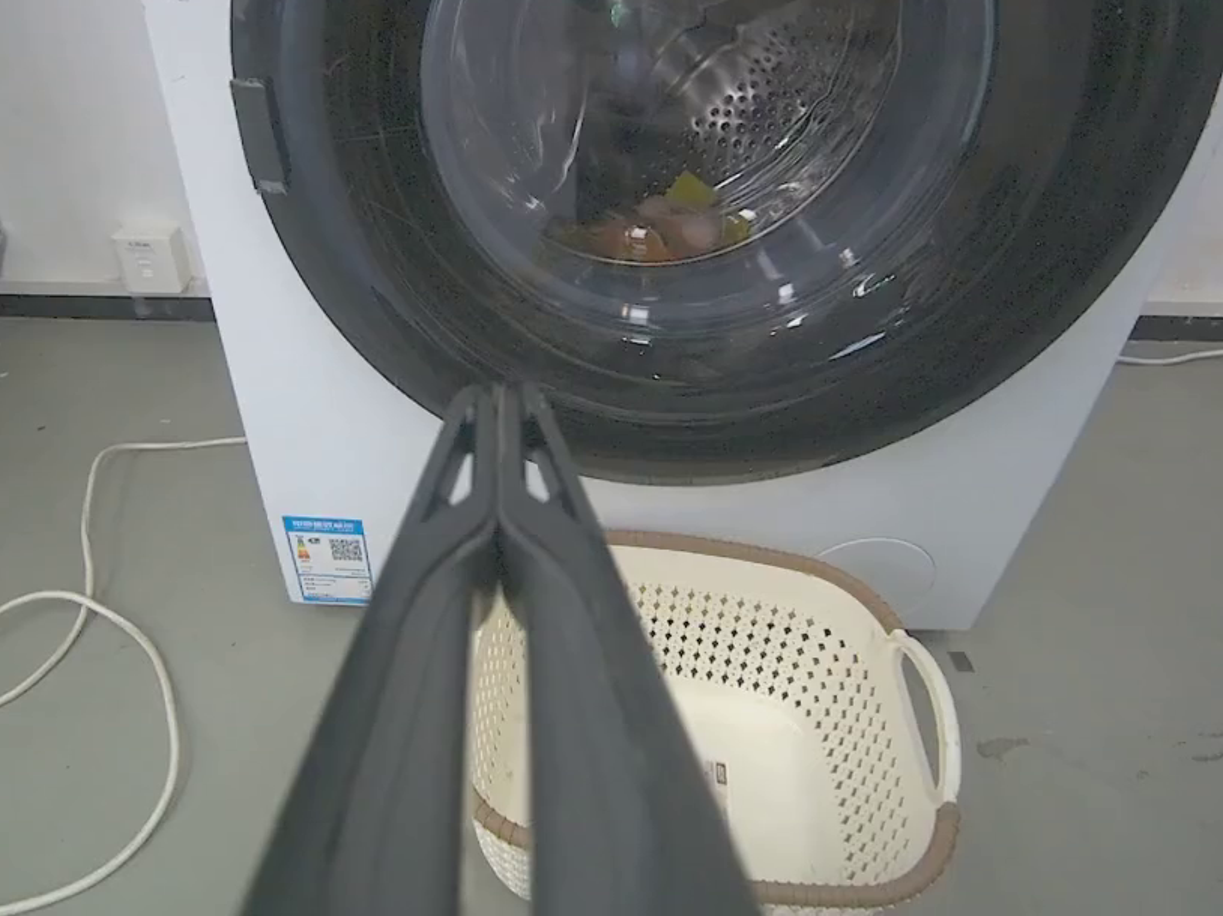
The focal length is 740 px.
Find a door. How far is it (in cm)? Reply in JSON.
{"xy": [1084, 213], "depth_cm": 37.9}
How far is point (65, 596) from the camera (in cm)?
71.7
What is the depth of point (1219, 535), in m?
0.748
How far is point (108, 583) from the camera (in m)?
0.736
